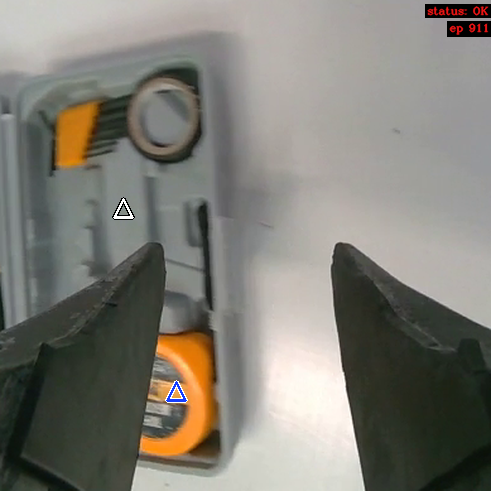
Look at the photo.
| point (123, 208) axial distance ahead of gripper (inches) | 2.8 |
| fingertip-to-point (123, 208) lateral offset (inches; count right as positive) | -2.5 |
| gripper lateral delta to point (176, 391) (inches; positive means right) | -1.3 |
